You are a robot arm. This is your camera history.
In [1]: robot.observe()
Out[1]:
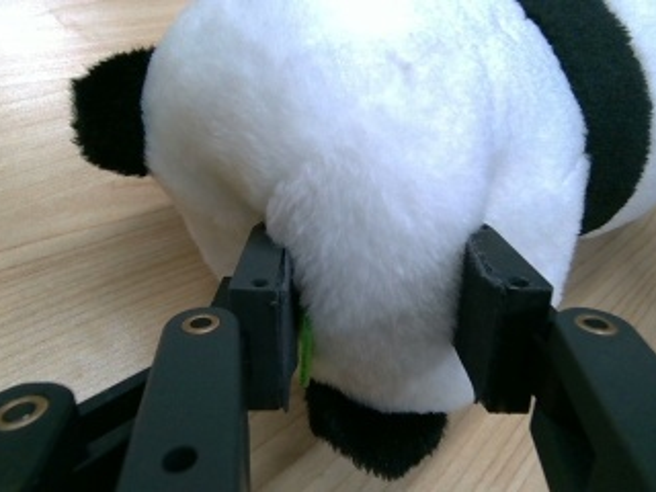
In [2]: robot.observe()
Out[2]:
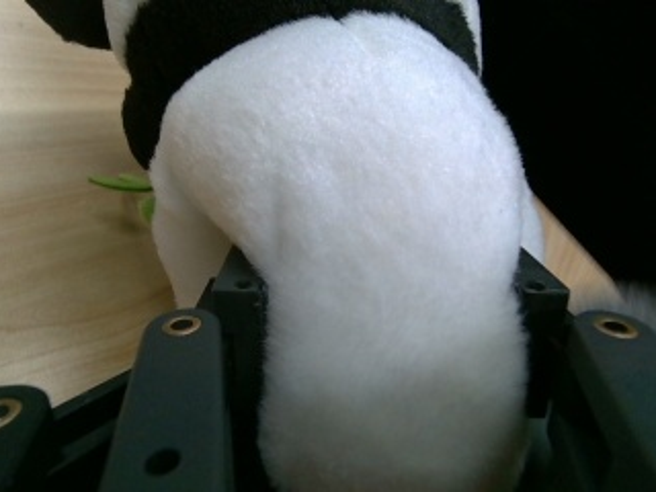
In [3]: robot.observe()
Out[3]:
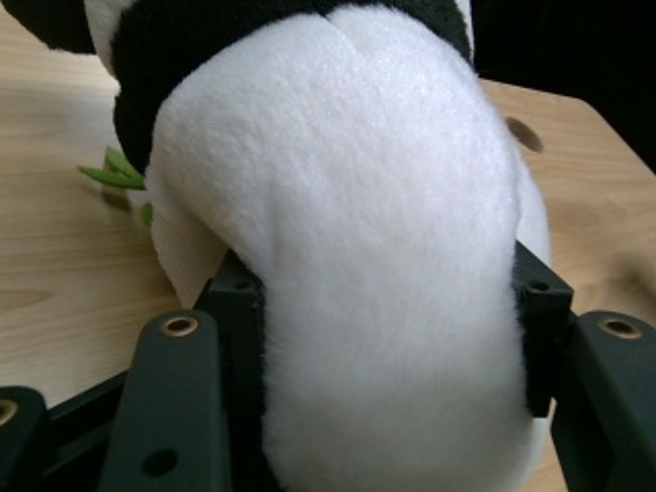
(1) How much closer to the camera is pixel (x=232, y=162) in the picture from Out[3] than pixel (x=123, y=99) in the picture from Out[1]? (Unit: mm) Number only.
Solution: 41
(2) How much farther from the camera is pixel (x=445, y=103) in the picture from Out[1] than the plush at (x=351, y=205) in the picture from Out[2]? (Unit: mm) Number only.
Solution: 20
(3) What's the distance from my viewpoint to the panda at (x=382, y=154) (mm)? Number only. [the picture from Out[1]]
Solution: 94
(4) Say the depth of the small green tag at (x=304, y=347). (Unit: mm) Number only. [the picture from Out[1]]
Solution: 95
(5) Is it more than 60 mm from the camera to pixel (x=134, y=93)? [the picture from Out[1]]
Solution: Yes.
